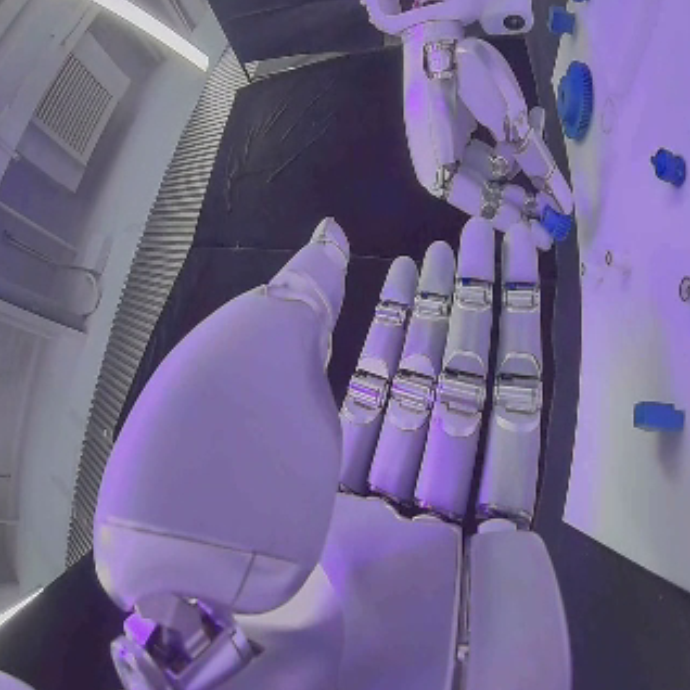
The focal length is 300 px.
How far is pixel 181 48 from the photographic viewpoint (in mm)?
1311

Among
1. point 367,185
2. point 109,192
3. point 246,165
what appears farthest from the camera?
point 109,192

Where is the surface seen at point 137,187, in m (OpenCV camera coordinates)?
(-1.277, -0.783, 1.435)

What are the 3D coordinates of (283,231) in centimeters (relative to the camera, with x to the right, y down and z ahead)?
(-20.7, -31.0, 95.4)

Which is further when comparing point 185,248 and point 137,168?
point 137,168

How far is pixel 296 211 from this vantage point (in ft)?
3.118

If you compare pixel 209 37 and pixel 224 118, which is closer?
pixel 224 118

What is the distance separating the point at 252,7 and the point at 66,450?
204.4 cm

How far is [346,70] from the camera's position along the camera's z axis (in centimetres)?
104.5

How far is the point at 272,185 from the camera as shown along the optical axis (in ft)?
3.351

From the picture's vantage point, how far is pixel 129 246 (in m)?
1.322

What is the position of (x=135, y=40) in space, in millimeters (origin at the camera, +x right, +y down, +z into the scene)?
(-1541, -1868, 1386)

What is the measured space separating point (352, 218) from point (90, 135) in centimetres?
191.8

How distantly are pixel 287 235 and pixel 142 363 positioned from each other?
0.768 meters

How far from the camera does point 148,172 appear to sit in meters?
1.455

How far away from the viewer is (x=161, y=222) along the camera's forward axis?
129.7 centimetres

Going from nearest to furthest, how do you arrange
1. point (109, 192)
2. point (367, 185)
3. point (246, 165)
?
1. point (367, 185)
2. point (246, 165)
3. point (109, 192)

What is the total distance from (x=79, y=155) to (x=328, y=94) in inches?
65.85

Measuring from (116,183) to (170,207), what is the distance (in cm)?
63.2

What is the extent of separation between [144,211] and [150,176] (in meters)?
0.236

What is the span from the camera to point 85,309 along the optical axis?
1.295 meters

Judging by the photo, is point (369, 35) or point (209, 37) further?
point (209, 37)

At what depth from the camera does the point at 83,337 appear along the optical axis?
1.262 metres
